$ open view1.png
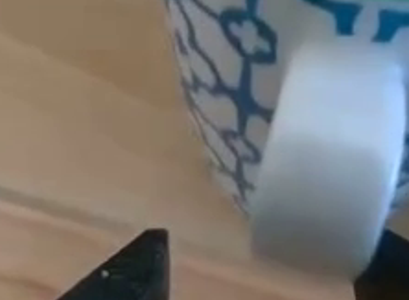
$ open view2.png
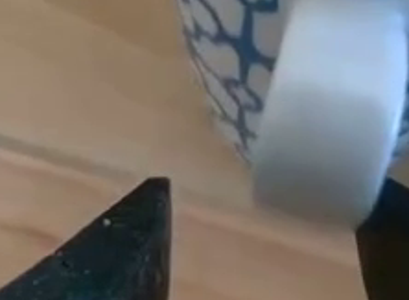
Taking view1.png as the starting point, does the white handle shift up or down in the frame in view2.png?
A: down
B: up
B
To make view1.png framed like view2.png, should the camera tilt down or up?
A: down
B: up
A
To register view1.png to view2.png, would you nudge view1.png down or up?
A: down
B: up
B
